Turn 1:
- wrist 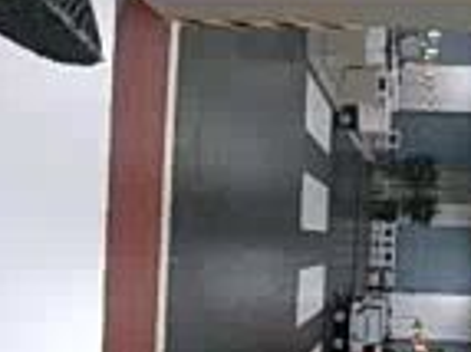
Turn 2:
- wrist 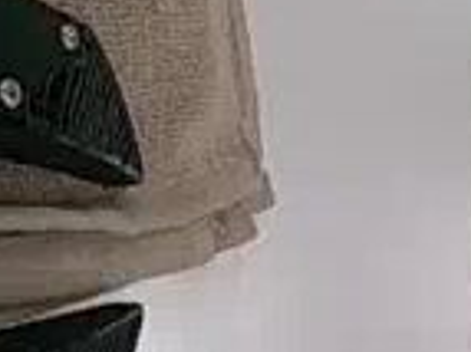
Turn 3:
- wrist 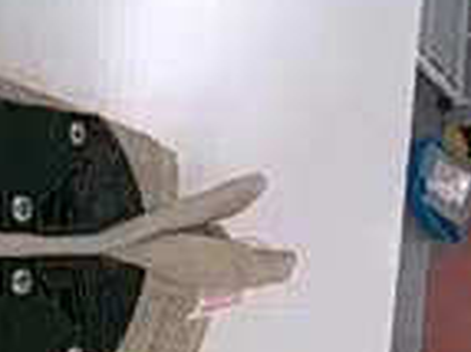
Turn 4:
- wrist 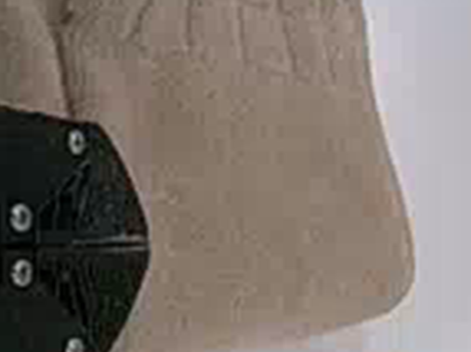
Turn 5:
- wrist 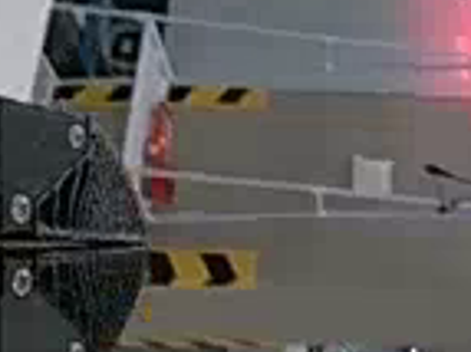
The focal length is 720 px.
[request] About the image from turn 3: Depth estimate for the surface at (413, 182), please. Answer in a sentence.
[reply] That's 2.10 m.
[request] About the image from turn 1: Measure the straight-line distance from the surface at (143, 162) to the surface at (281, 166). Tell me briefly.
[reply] About 2.76 m, straight-line.
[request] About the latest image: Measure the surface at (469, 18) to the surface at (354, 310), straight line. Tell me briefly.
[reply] roughly 1.18 m
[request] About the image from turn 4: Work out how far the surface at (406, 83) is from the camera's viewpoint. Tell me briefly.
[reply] 0.48 m from the camera.
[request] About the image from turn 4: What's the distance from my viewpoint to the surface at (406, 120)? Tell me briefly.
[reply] Estimated at 0.47 m.
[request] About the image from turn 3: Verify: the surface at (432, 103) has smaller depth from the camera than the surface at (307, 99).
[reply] nope
